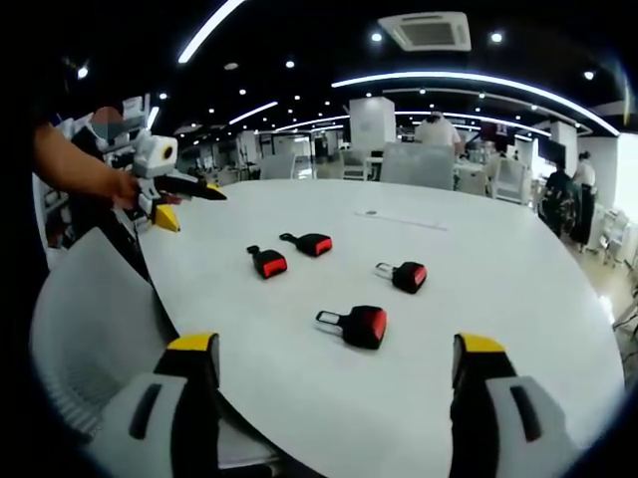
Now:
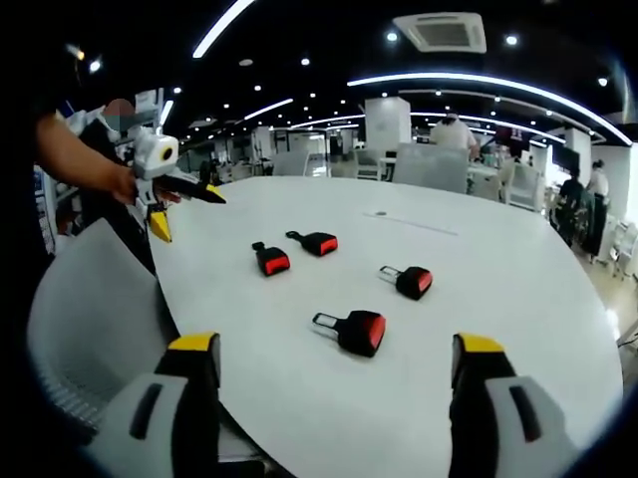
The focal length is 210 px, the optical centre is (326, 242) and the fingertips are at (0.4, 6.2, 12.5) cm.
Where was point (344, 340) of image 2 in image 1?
[349, 335]
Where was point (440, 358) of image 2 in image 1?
[439, 348]
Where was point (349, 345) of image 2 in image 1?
[353, 339]
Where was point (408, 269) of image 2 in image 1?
[403, 264]
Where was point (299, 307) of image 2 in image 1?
[299, 306]
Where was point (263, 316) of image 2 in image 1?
[265, 316]
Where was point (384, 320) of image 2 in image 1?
[385, 314]
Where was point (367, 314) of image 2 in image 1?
[368, 309]
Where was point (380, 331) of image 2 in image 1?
[382, 324]
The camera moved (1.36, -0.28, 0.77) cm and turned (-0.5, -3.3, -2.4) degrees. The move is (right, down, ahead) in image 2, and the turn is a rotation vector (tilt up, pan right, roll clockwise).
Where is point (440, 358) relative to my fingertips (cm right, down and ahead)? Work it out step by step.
Same point in image 1: (439, 348)
Lens distortion: noticeable, but triangulation still works here
With the camera's turn undone = (439, 348) rotated by (0.5, 3.3, 2.4) degrees = (450, 354)
Parallax in x = 450 - 440 = 10 px
Pixels from centre = 450 - 326 = 124 px
Depth = (focal length × move right - pixels from centre × move ahead) / parallax = (210 × 1.36 - 124 × 0.77) / 10 = (285.6 - 95.48) / 10 = 190.12 / 10 = 19.0 cm
Right of the camera ≈ 13.2 cm
Down from the camera ≈ 13.5 cm
From the fingertips = (right, down, depth) - fingertips = (13.2, 13.5, 19.0) - (0.4, 6.2, 12.5) = (12.8, 7.3, 6.5) cm
Is that point where the fingertips would close? no
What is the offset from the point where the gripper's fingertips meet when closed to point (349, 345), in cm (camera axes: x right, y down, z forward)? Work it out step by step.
Same point in image 1: (353, 339)
Lens distortion: small
With the camera's turn undone = (353, 339) rotated by (0.5, 3.3, 2.4) degrees = (361, 339)
Parallax in x = 361 - 349 = 12 px
Pixels from centre = 361 - 326 = 35 px
Depth = (focal length × move right - pixels from centre × move ahead) / parallax = (210 × 1.36 - 35 × 0.77) / 12 = (285.6 - 26.95) / 12 = 258.65 / 12 = 21.6 cm
Right of the camera ≈ 2.6 cm
Down from the camera ≈ 11.5 cm
From the fingertips = (right, down, depth) - fingertips = (2.6, 11.5, 21.6) - (0.4, 6.2, 12.5) = (2.2, 5.3, 9.1) cm
Is that point where the fingertips would close? no
